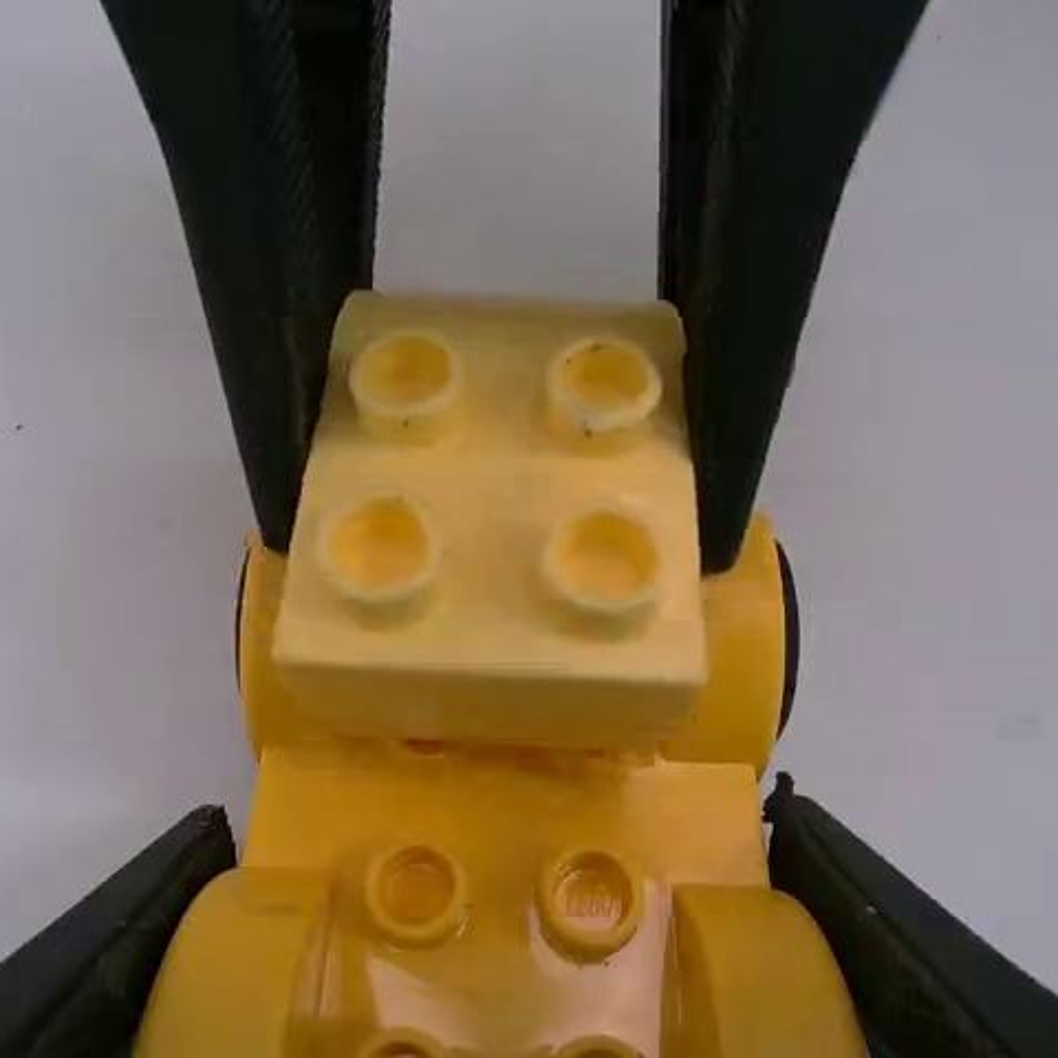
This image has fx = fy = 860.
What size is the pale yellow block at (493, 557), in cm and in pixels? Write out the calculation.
True size ≈ 4.1 cm
Edges: (487, 739), (503, 303)
Size in pixels = √((503 - 487)² + (739 - 303)²) = 436 px
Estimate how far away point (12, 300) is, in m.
0.157
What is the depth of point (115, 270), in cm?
16.2
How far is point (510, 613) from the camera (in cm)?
6.6
